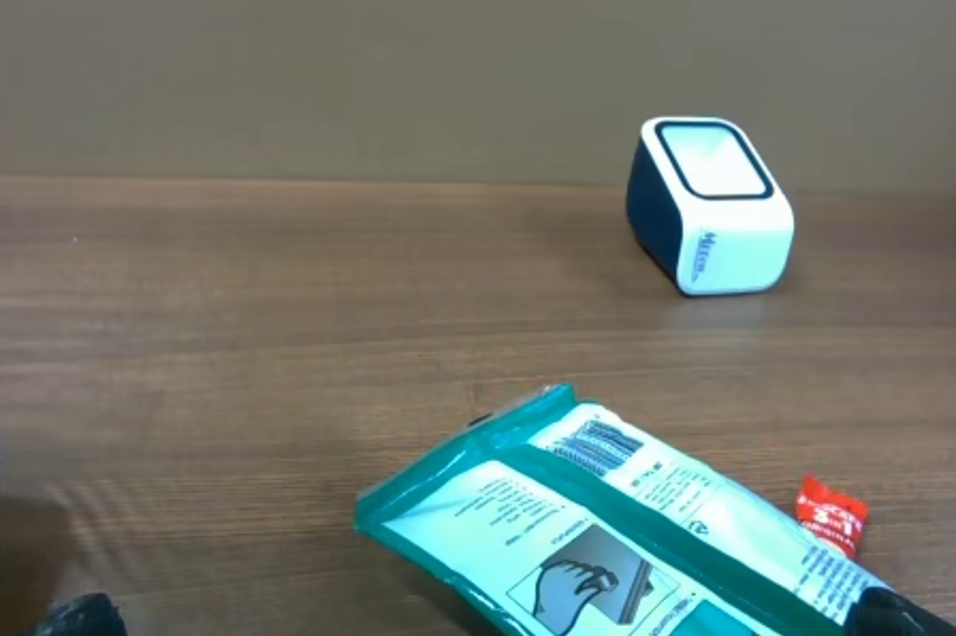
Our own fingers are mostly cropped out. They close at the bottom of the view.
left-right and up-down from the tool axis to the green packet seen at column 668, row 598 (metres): 0.06 right and 0.10 down
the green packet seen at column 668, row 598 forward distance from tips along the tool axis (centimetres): 11
